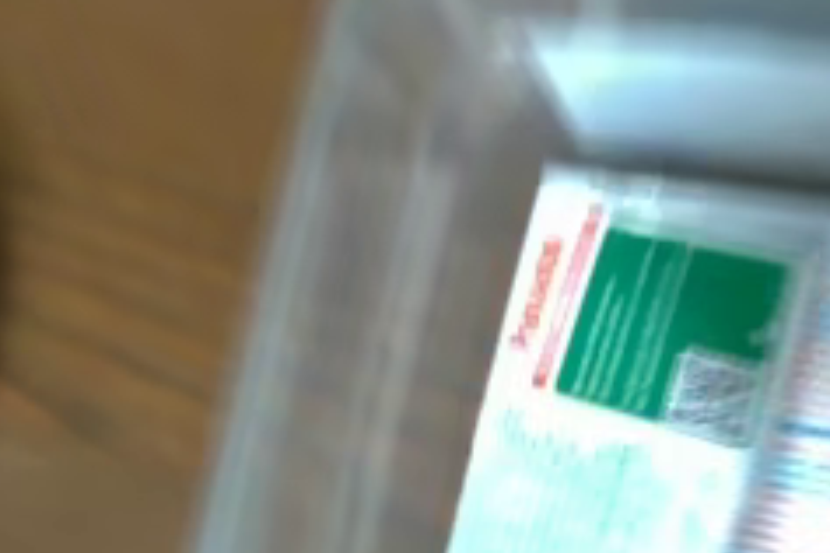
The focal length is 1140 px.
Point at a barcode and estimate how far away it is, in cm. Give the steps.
Pixel: (712, 383)
Edges: (670, 387), (755, 408)
Apparent size = √((755 - 670)² + (408 - 387)²) = 88 px
Physical size ≈ 1.5 cm
Depth = focal length × physical size / apparent size = 1140 × 1.5 / 88 = 19.4 cm
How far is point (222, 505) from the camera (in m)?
0.289
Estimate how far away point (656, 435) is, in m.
0.198
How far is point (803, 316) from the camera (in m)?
0.199
